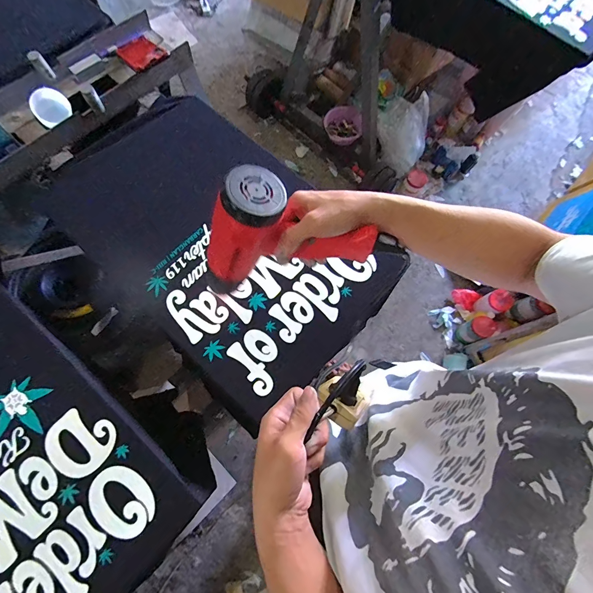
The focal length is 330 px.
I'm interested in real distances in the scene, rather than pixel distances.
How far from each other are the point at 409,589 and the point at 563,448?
140mm

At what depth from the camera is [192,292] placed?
59.9cm

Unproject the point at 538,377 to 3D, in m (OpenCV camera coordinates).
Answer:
(0.184, 0.062, 0.250)

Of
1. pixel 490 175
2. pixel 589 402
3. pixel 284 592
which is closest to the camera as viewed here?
pixel 589 402

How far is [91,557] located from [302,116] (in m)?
1.875

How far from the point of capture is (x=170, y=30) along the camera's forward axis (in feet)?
6.829

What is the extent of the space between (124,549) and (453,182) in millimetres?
1950

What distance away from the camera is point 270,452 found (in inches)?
11.94

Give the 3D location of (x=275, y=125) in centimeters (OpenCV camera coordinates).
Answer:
(-12.0, -96.7, 185.4)

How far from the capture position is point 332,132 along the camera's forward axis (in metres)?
1.675

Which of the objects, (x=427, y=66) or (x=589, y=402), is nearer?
(x=589, y=402)

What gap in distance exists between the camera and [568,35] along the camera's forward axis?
36.37 inches

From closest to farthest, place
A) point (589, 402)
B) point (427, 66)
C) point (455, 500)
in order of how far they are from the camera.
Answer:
1. point (589, 402)
2. point (455, 500)
3. point (427, 66)

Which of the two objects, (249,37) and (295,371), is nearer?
(295,371)

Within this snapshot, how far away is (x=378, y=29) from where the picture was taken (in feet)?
3.926

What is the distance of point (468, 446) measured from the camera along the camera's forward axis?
0.921 feet

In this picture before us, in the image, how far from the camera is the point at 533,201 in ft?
6.002

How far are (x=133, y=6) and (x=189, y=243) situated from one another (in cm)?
236.4

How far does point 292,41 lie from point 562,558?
1.903 meters

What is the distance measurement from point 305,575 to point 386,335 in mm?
1285

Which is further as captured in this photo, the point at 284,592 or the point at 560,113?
the point at 560,113

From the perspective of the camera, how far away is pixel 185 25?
2.144 meters

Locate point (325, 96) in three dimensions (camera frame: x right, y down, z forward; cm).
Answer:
(14.4, -100.0, 163.9)
